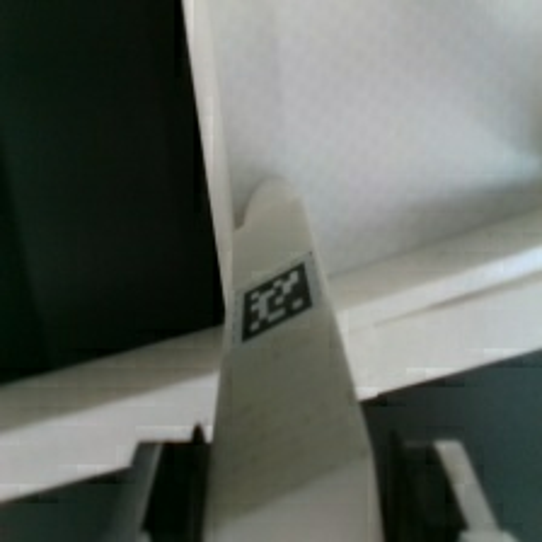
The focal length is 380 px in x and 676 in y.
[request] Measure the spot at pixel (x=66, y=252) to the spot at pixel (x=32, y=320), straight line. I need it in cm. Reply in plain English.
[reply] The estimated distance from the spot at pixel (x=32, y=320) to the spot at pixel (x=66, y=252) is 3.0cm.
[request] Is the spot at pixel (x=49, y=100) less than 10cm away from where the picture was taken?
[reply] no
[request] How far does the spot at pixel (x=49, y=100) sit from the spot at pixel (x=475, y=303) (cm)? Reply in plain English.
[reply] The spot at pixel (x=475, y=303) and the spot at pixel (x=49, y=100) are 21.0cm apart.
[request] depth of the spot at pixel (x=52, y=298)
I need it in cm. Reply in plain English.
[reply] From the viewpoint of this photo, the spot at pixel (x=52, y=298) is 20.3cm away.
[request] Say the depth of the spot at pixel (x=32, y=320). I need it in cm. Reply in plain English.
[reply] Looking through the camera, the spot at pixel (x=32, y=320) is about 20.5cm away.
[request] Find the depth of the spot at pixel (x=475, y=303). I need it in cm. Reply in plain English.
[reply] The spot at pixel (x=475, y=303) has a depth from the camera of 18.2cm.
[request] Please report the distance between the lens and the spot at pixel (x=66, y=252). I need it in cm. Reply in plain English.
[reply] The camera's distance to the spot at pixel (x=66, y=252) comes out to 19.8cm.
